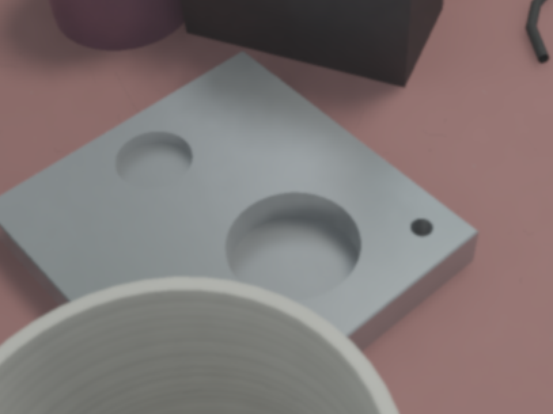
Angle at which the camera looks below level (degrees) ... 50
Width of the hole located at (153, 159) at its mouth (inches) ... 1
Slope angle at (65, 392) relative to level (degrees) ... 87
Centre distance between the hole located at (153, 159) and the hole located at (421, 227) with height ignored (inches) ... 3
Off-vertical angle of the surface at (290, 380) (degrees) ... 3
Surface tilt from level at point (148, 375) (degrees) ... 87
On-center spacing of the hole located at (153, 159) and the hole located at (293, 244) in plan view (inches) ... 2
